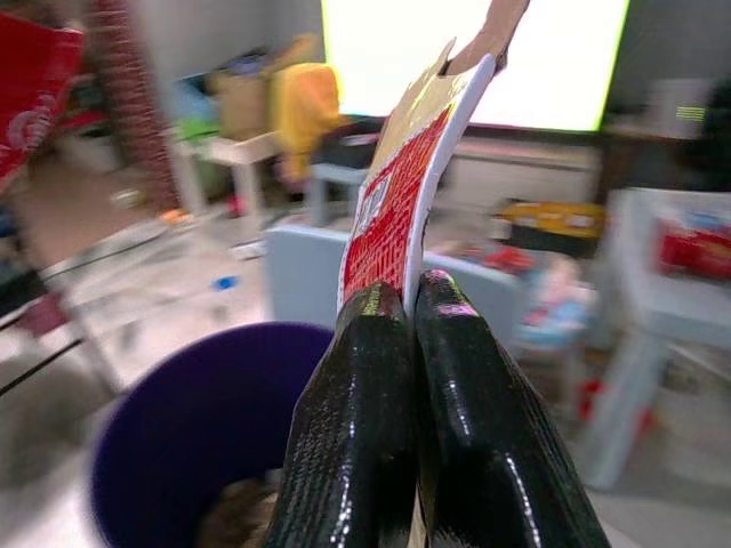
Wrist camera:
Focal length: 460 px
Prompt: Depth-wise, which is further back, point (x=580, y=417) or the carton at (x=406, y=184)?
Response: point (x=580, y=417)

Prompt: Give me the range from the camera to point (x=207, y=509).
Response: 20.9 in

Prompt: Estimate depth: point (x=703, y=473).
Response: 36.6 in

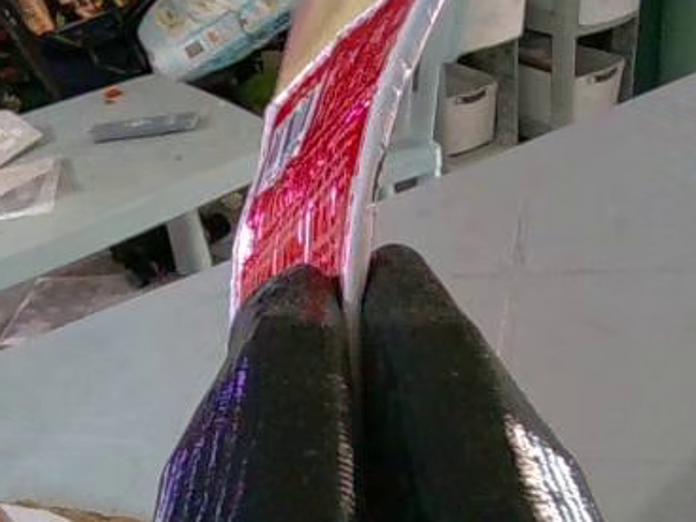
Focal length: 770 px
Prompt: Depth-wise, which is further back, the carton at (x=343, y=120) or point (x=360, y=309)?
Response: the carton at (x=343, y=120)

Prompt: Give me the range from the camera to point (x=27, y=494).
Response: 9.7 in

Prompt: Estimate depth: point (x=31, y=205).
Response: 39.8 in

